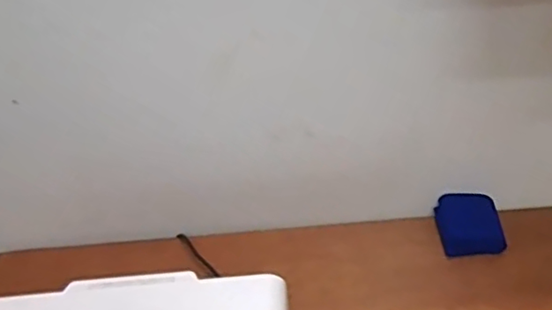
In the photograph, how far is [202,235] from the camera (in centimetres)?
113.2

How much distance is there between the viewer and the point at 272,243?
3.558ft

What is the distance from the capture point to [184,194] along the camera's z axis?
107.4 centimetres

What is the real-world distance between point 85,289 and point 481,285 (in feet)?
2.02

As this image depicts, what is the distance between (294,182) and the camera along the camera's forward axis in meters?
1.08

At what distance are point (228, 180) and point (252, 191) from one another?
47mm

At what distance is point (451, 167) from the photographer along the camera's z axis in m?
1.07

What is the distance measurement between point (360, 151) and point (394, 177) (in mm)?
84

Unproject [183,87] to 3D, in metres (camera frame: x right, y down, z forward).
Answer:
(-0.132, -0.096, 0.942)

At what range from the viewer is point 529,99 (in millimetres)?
1012

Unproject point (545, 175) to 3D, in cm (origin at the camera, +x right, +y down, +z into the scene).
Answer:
(50.1, 3.7, 106.7)

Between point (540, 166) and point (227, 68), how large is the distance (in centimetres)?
58.9

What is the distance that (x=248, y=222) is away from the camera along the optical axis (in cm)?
110.7

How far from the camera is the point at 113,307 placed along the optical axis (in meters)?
0.80

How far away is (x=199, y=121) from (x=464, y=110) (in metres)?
0.45

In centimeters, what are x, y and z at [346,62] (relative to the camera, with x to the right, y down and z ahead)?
(11.6, -14.5, 98.2)

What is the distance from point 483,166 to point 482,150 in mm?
31

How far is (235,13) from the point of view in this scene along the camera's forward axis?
88.7 centimetres
